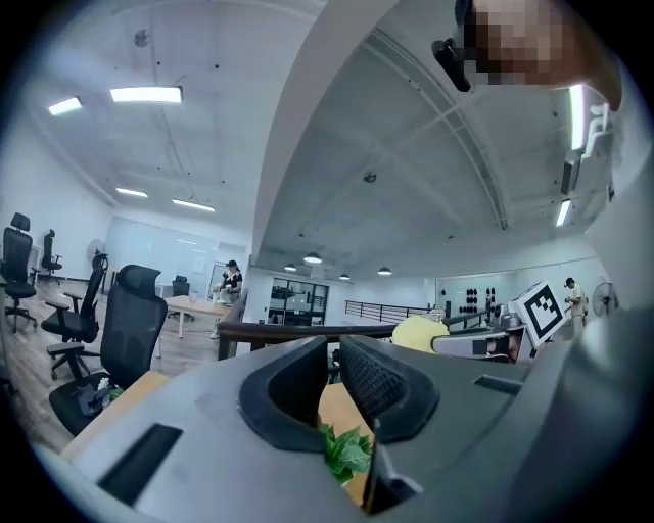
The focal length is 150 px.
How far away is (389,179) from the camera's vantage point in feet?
9.08

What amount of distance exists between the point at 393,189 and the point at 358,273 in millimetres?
5288

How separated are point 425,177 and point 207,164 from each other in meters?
4.75

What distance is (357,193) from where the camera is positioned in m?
3.35

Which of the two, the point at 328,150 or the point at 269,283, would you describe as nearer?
the point at 328,150

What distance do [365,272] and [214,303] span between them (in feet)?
21.58

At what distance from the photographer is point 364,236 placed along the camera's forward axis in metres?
5.46

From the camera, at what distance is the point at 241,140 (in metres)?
2.22

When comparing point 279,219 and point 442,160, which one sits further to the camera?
point 279,219

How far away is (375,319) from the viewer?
675.4 cm

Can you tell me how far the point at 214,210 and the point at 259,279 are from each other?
3969 mm

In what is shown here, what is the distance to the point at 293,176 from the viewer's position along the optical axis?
295.8 cm

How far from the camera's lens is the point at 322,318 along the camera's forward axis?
7647 millimetres

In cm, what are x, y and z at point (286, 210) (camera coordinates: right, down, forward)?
(-124.5, -143.4, 425.3)

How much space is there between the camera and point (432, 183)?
103.39 inches

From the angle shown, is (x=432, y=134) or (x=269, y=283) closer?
(x=432, y=134)

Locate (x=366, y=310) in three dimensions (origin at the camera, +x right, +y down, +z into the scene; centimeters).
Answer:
(177.7, 242.0, 722.9)
